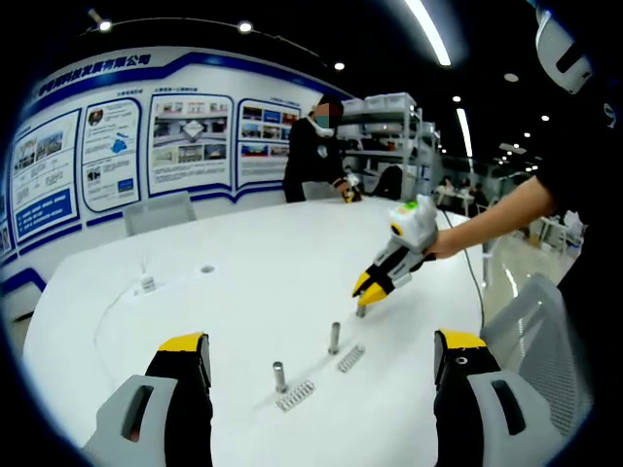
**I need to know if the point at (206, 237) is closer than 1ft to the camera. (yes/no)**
No

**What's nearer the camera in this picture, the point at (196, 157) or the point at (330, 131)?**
The point at (330, 131)

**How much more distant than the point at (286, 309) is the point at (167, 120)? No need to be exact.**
Around 3ft

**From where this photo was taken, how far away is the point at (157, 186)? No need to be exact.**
Around 5ft

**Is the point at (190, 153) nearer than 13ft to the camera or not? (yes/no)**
Yes

